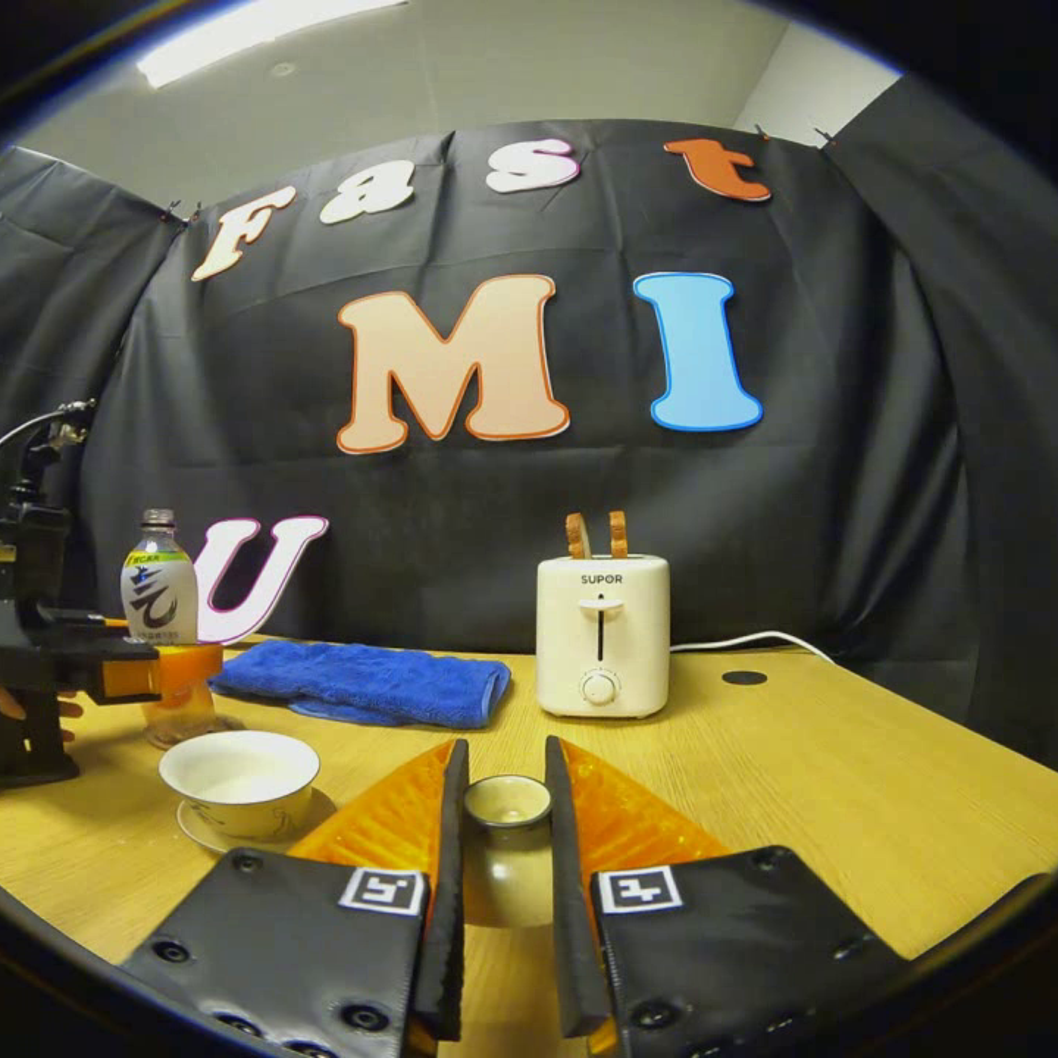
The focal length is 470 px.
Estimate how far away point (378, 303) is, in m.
0.751
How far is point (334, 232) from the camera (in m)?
0.798
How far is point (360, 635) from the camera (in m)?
0.794
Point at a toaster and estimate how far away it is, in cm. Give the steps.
Location: (604, 597)
Edge pixels: (537, 636), (667, 636)
Apparent size = 667 - 537 = 130 px
Physical size ≈ 12.4 cm
Depth = focal length · physical size / apparent size = 470 · 12.4 / 130 = 44.8 cm
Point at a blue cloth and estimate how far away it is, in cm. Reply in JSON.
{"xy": [343, 681], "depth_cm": 46.1}
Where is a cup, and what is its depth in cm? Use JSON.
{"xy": [238, 773], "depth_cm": 20.4}
